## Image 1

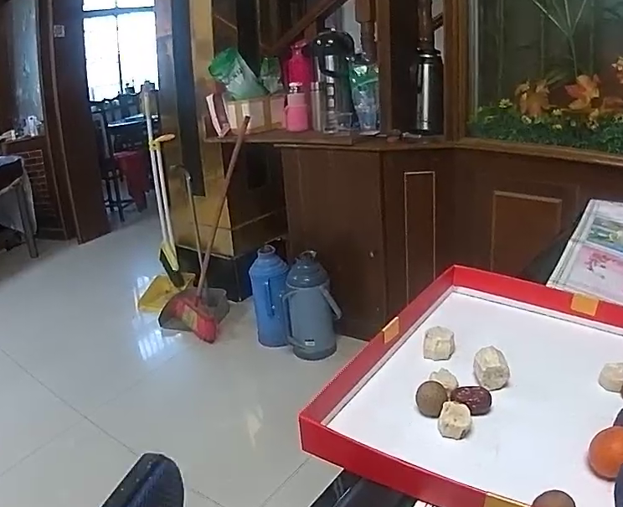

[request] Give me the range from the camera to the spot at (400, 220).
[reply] 5.7 ft
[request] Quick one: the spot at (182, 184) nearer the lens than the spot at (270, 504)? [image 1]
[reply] nope
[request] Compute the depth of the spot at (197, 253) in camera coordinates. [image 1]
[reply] 7.9 ft
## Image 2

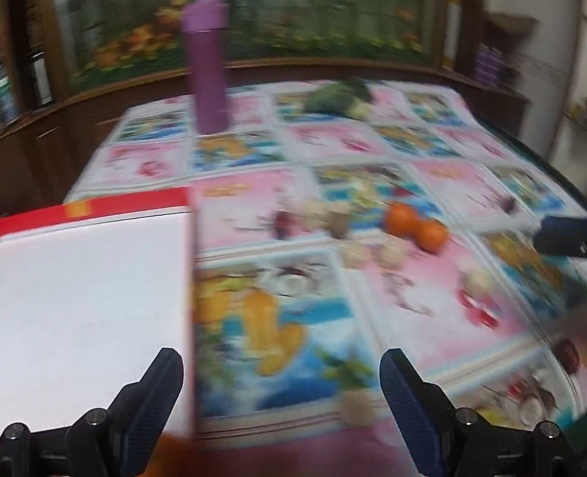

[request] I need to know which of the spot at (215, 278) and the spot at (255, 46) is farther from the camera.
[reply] the spot at (255, 46)
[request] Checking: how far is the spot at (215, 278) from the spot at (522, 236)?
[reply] 1.1 ft
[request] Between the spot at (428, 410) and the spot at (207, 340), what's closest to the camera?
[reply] the spot at (428, 410)
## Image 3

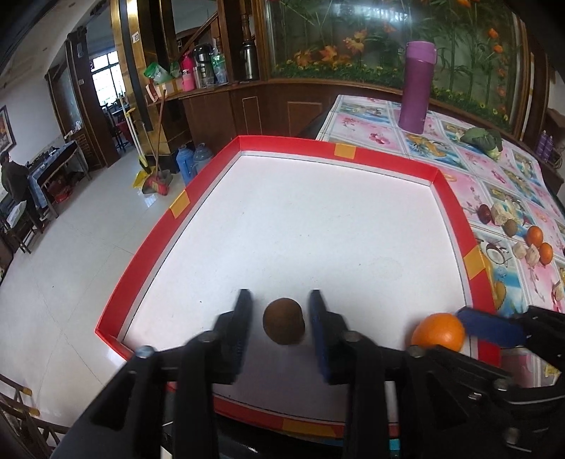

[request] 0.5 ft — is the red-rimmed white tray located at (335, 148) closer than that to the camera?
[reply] nope
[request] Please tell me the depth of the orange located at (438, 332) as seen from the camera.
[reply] 0.3 ft
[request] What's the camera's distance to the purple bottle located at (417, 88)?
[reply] 1.0 ft
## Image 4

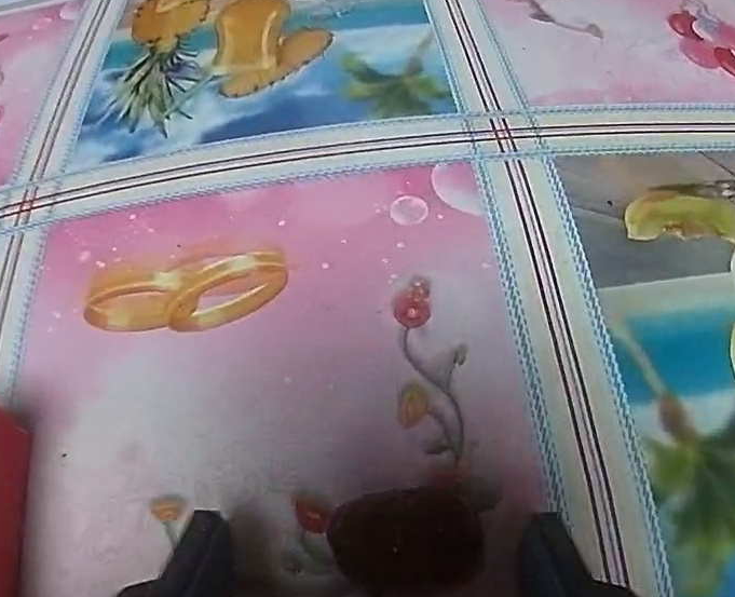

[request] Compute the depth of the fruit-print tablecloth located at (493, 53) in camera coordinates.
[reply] 0.7 ft
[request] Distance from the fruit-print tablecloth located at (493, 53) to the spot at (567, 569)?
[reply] 0.6 ft
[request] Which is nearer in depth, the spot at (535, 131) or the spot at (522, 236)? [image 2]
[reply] the spot at (522, 236)
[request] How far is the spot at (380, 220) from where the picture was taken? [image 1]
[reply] 5.6 ft
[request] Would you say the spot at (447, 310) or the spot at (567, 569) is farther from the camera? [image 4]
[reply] the spot at (447, 310)
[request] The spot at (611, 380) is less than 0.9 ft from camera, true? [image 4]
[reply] yep
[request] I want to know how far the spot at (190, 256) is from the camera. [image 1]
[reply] 8.1 ft
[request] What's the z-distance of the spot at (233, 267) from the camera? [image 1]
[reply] 7.6 ft
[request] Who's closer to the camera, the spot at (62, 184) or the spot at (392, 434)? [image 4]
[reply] the spot at (392, 434)
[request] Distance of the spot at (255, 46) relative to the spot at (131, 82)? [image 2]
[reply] 1.8 ft
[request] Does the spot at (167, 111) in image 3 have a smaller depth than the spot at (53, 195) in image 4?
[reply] nope
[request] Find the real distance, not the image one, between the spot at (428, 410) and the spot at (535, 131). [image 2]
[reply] 6.4 ft
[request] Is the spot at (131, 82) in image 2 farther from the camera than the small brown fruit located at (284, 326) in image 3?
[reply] yep
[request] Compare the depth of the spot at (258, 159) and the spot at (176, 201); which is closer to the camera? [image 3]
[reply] the spot at (176, 201)
